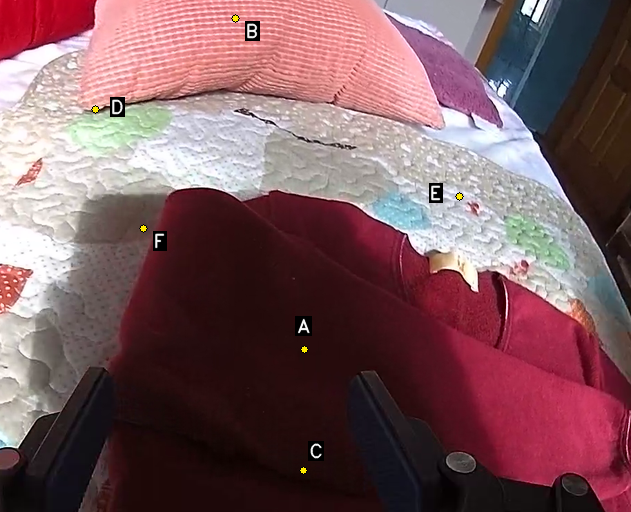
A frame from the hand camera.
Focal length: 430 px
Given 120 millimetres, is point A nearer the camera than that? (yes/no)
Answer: No
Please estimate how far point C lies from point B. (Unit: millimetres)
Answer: Around 358 millimetres
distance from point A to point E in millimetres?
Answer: Around 300 millimetres
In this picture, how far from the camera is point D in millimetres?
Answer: Around 333 millimetres
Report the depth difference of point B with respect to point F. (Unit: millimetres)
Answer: Around 75 millimetres
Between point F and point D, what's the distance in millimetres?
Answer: Around 158 millimetres
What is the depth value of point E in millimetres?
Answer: Around 433 millimetres
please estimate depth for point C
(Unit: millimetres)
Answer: Around 162 millimetres
